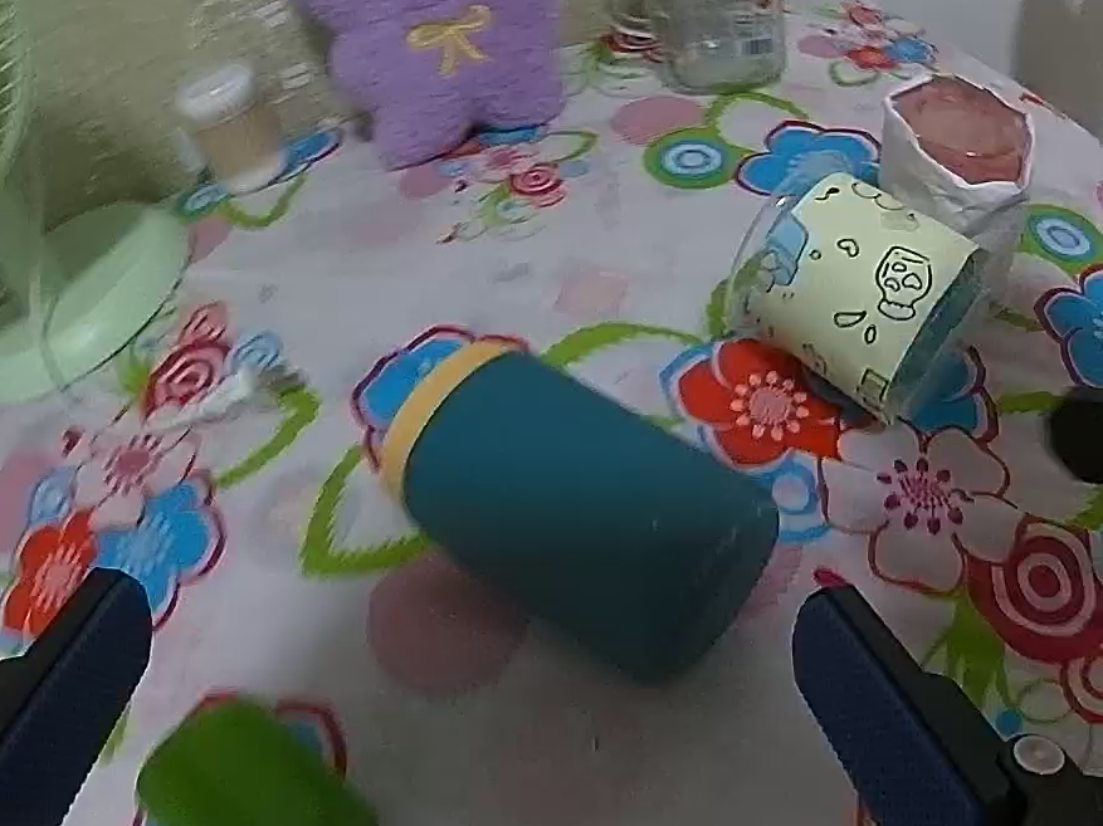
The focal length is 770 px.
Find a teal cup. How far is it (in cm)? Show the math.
Pixel: (574, 499)
Endpoints: (519, 610), (645, 417)
Size in the image = √((645 − 519)² + (610 − 417)²) = 230 px
Real size ≈ 6.4 cm
Distance from the camera = focal length × real size ÷ size in the image = 770 × 6.4 ÷ 230 = 21.4 cm
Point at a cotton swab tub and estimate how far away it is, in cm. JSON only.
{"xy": [234, 122], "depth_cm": 45.2}
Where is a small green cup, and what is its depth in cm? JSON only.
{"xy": [259, 814], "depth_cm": 16.0}
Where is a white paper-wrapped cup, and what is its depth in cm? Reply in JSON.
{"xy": [957, 154], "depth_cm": 23.1}
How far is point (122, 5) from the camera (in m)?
0.43
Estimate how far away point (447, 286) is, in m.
0.36
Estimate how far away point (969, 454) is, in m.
0.22
